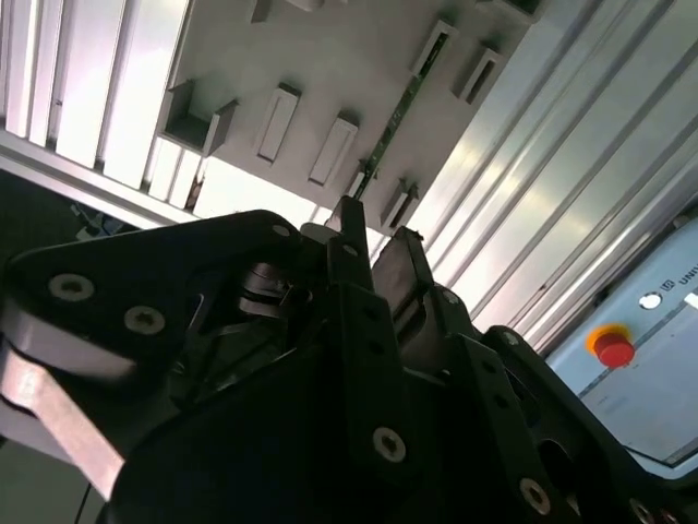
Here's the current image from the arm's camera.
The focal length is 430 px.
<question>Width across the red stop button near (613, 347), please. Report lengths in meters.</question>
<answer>Width-wise, the red stop button near (613, 347) comes in at 0.033 m.</answer>
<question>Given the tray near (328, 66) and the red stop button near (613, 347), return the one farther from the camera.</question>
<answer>Between the tray near (328, 66) and the red stop button near (613, 347), the object deeper in the scene is the red stop button.</answer>
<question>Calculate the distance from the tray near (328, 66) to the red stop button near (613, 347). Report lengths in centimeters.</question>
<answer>A straight line from the tray near (328, 66) to the red stop button near (613, 347) would be 32.1 cm long.</answer>
